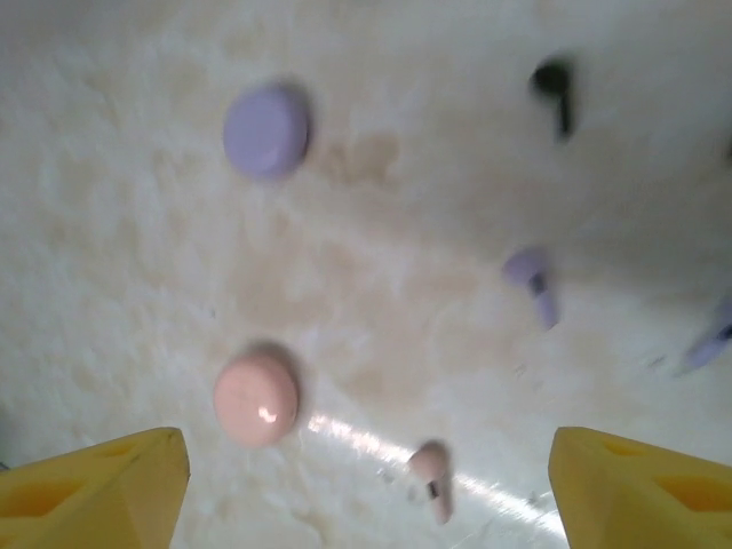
Which side would I find the lilac earbud near (532, 281) on relative to my fingers, left or right?
right

Does the hand's line of travel pass the pale pinkish earbud near (432, 478) at a distance of 0.05 m or less? Reply YES or NO.
NO

sideways + vertical offset from gripper axis to the black earbud near (555, 92)
I need it in m. A rough figure will do.
right 0.08; up 0.06

Please tell me the depth of the pale pinkish earbud near (432, 478) as seen from the camera. I need it in m. A rough figure will do. Digits only.
0.21

Sideways move to line up with the pink case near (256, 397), please. I need it in m. A rough figure will do.
left 0.06

Forward distance along the gripper's pointing direction, fingertips to the pink case (m)? A rough figure will do. Digits only.
0.12

